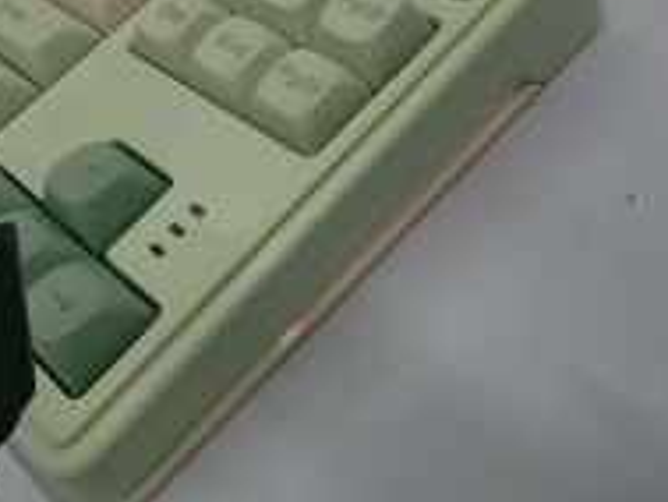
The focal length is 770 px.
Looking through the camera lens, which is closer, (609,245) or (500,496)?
(500,496)

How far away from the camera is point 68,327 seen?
123 millimetres

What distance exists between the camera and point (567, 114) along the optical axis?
16.7cm

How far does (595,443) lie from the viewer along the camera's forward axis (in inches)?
5.04

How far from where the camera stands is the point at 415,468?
5.18 inches

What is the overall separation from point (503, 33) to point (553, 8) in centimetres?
1.9

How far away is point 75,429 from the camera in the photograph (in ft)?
0.396

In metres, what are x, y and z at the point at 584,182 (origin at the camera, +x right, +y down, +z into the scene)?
(0.051, -0.014, 0.157)

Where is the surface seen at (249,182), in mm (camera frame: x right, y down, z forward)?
(-15, -13, 137)

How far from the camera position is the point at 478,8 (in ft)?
0.489

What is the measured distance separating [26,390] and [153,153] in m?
0.066

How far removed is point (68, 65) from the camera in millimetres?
165

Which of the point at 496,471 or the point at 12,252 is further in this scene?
the point at 496,471

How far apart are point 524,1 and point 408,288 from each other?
0.062m

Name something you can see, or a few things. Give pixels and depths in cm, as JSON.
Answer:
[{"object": "keyboard", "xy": [288, 37], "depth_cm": 15.1}]

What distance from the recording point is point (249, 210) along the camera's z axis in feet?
0.441

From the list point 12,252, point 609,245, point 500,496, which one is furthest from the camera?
point 609,245

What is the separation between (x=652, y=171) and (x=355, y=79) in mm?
64
